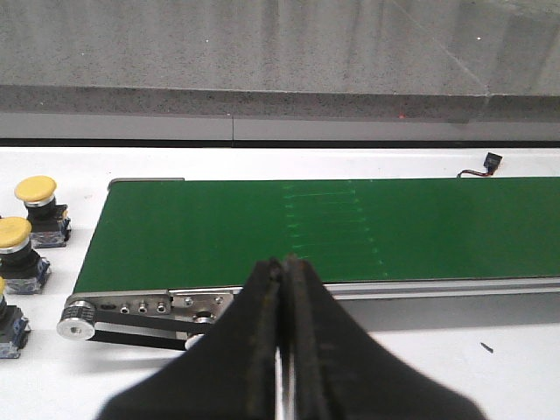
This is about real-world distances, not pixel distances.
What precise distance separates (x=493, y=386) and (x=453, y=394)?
38.3 cm

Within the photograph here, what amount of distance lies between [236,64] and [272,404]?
638 mm

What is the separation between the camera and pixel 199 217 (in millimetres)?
426

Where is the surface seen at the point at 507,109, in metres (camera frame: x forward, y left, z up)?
(0.649, -0.340, 0.121)

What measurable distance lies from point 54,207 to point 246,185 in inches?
7.96

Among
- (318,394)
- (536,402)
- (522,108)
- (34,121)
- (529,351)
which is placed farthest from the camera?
(522,108)

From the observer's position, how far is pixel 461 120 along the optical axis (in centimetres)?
65.5

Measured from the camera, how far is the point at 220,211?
436 mm

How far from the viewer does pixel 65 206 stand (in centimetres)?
47.1

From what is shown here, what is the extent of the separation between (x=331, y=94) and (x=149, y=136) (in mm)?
274

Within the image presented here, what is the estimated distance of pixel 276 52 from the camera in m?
0.71

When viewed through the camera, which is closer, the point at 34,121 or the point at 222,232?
the point at 222,232

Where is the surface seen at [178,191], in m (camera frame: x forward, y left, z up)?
(0.456, 0.108, -0.001)

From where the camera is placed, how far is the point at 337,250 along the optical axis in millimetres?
401

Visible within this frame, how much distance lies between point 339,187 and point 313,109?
184 mm

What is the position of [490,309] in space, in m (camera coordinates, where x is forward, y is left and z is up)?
(0.444, -0.215, -0.122)

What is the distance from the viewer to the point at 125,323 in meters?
0.34

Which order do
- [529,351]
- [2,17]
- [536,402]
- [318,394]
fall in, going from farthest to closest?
[2,17] > [529,351] > [536,402] > [318,394]

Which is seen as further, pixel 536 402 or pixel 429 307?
pixel 429 307

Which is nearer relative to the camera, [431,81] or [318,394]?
[318,394]

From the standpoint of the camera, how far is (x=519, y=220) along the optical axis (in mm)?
448

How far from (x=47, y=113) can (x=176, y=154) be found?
0.18 meters

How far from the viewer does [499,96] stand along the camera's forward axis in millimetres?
634
